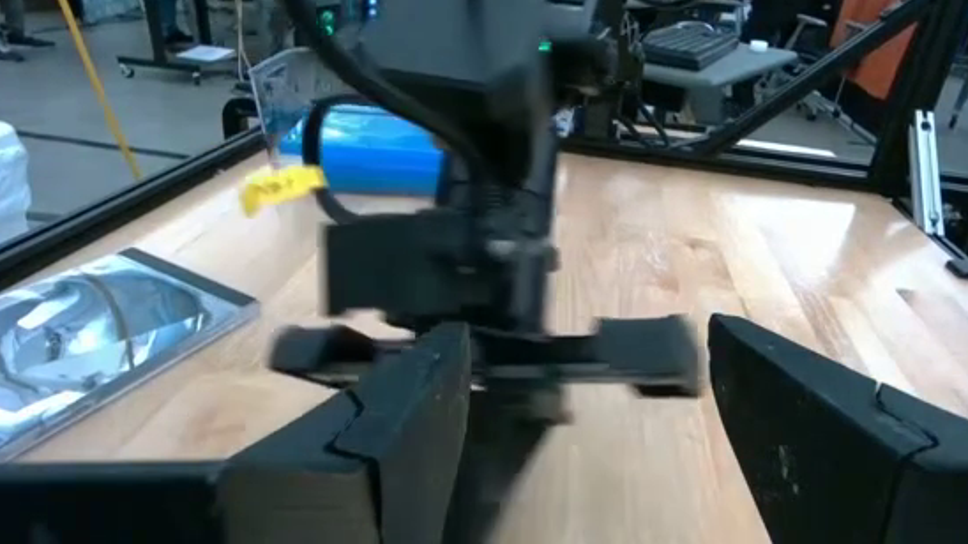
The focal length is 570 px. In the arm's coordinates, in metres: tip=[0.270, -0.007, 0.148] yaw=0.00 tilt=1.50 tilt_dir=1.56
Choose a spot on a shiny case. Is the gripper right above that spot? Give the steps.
Shiny case: pixel (69, 332)
Going straight down, the gripper lands: below the picture
Gap right in the picture ~ -0.255 m
Gap up in the picture ~ 0.174 m
Picture right, in the arm's axes = (cos(yaw), sin(yaw)) = (cos(0.00), sin(0.00)) = (1.000, 0.000)
Picture up, in the arm's axes = (-sin(yaw), cos(yaw)) = (0.000, 1.000)
Move = gap right * picture right + gap up * picture up = -0.255 * (1.000, 0.000) + 0.174 * (0.000, 1.000) = (-0.255, 0.174) m
Goal = tip + move = (0.270, -0.007) + (-0.255, 0.174) = (0.015, 0.167) m
Length of the move = sqrt((-0.255)**2 + 0.174**2) = 0.309 m
Lined up (within 0.02 m)? 0.309 >= 0.02, so no
